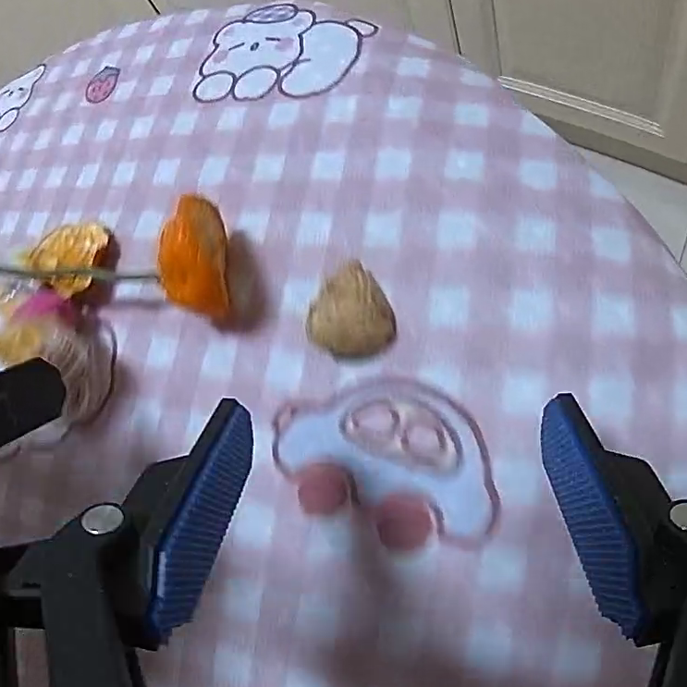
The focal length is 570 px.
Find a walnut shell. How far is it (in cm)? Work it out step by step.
Pixel: (353, 312)
Opposite edges: (322, 282), (374, 355)
Size in pixels = √((374 - 322)² + (355 - 282)²) = 90 px
Actual size ≈ 2.6 cm
Distance = focal length · actual size / size in pixels = 570 · 2.6 / 90 = 16.5 cm
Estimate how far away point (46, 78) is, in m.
0.276
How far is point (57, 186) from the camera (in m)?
0.232
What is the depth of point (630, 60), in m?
0.713
